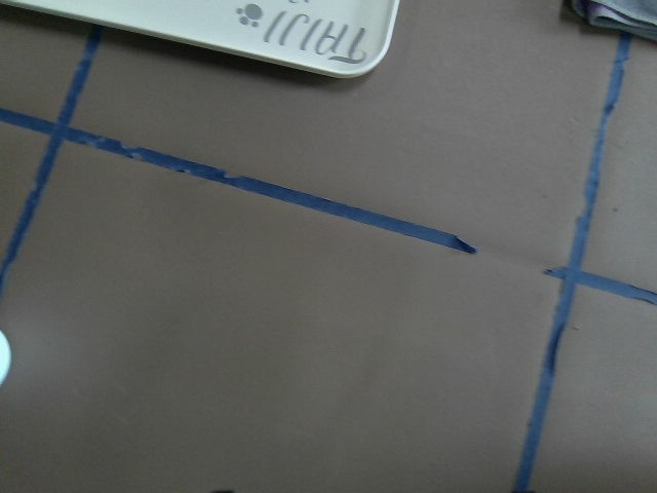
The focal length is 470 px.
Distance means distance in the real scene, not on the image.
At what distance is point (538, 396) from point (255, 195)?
250 millimetres

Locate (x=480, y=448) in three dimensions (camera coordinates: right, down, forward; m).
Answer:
(0.106, 0.143, 0.333)

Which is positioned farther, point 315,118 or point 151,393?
point 315,118

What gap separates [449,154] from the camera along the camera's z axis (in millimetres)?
359

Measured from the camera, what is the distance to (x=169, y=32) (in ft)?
1.156

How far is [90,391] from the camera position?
0.329m

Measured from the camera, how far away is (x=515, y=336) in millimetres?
344

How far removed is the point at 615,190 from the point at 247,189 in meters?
0.277

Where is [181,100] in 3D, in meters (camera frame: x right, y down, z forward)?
(-0.111, -0.109, 0.356)

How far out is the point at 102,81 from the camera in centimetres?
35.6

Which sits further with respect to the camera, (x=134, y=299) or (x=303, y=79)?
(x=303, y=79)

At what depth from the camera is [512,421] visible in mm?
336

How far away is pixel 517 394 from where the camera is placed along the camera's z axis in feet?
1.110

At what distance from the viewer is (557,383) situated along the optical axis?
34.0cm

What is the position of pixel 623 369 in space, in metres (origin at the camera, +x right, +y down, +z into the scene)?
(0.213, 0.090, 0.343)

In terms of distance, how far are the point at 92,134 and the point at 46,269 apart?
0.104m

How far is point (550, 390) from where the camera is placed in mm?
340

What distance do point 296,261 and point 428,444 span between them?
0.521 feet

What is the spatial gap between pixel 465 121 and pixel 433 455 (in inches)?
9.65

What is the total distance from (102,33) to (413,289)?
30.4 centimetres
